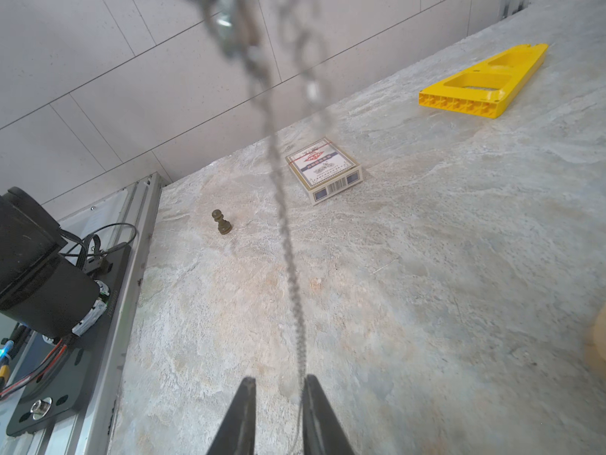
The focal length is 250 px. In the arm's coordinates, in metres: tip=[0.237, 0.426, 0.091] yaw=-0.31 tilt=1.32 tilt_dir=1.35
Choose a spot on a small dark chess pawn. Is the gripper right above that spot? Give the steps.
Small dark chess pawn: pixel (220, 222)
Where the gripper would land: (323, 442)
Gap right in the image ~ -0.095 m
Gap up in the image ~ 0.204 m
Image right, in the arm's axes = (cos(yaw), sin(yaw)) = (cos(-0.31), sin(-0.31)) = (0.952, -0.305)
Image up, in the arm's axes = (-sin(yaw), cos(yaw)) = (0.305, 0.952)
Move = gap right * image right + gap up * image up = -0.095 * (0.952, -0.305) + 0.204 * (0.305, 0.952) = (-0.028, 0.223) m
New position = tip + move = (0.237, 0.426) + (-0.028, 0.223) = (0.209, 0.649) m
Distance to move = sqrt((-0.028)**2 + 0.223**2) = 0.225 m
Lined up (within 0.02 m)? 0.225 >= 0.02, so no
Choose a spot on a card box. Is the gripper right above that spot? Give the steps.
Card box: pixel (324, 170)
Where the gripper would land: (323, 442)
Gap right in the image ~ 0.037 m
Gap up in the image ~ 0.229 m
Image right, in the arm's axes = (cos(yaw), sin(yaw)) = (cos(-0.31), sin(-0.31)) = (0.952, -0.305)
Image up, in the arm's axes = (-sin(yaw), cos(yaw)) = (0.305, 0.952)
Move = gap right * image right + gap up * image up = 0.037 * (0.952, -0.305) + 0.229 * (0.305, 0.952) = (0.105, 0.207) m
New position = tip + move = (0.237, 0.426) + (0.105, 0.207) = (0.342, 0.633) m
Distance to move = sqrt(0.105**2 + 0.207**2) = 0.232 m
Lined up (within 0.02 m)? 0.232 >= 0.02, so no
